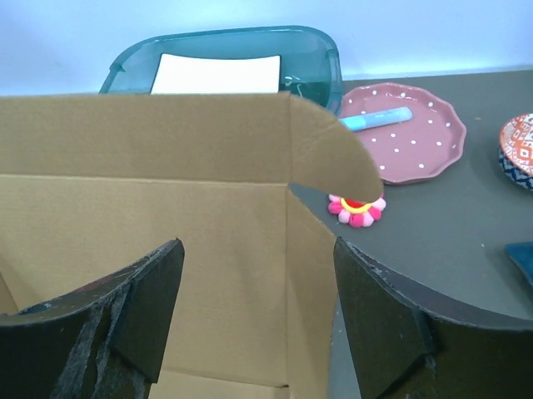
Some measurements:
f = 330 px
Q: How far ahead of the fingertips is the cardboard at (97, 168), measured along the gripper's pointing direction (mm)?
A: 69 millimetres
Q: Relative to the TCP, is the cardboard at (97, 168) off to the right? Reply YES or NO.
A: NO
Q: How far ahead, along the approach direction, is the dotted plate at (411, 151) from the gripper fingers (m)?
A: 0.268 metres
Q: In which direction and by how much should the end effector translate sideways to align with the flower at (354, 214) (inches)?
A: Right 4.5 inches
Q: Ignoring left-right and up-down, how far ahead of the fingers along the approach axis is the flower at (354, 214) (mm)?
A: 171 millimetres
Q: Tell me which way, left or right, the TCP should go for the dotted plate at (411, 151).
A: Right
